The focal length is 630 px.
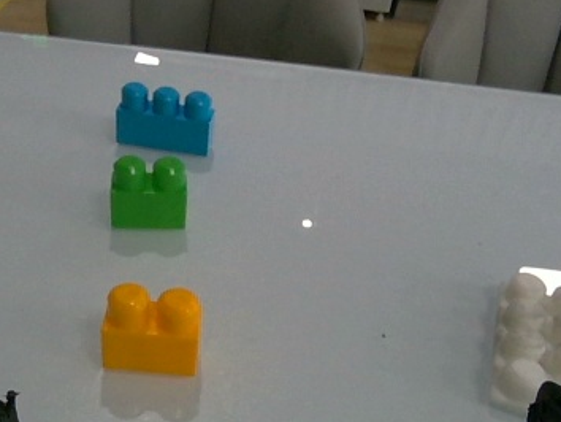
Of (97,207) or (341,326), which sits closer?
(341,326)

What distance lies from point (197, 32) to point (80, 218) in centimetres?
61.6

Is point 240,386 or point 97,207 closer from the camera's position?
point 240,386

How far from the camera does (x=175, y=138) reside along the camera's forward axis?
2.077 feet

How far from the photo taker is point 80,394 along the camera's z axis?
389mm

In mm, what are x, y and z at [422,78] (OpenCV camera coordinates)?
(202, -191, 966)

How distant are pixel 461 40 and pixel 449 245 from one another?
0.512 metres

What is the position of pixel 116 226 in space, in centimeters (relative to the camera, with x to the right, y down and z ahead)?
(-14.0, 1.3, 52.7)

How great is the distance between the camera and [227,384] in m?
0.416

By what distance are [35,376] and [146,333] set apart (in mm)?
84

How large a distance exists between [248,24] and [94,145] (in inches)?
19.19

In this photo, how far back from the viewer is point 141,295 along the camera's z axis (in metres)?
0.386

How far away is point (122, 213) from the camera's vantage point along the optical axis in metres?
0.520

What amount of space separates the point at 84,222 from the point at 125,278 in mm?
82

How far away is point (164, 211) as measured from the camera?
525 mm

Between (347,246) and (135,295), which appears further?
(347,246)

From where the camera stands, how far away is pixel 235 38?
1.059 metres

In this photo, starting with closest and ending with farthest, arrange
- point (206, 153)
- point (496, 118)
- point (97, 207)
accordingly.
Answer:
point (97, 207) → point (206, 153) → point (496, 118)

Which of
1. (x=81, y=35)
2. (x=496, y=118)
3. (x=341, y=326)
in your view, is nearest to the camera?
(x=341, y=326)

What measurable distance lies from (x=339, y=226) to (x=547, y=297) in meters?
0.177

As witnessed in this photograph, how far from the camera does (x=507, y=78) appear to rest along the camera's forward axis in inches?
42.51

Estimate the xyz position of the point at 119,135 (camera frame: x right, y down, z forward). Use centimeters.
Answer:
(-16.4, -7.7, 63.7)

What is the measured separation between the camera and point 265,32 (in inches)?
40.75
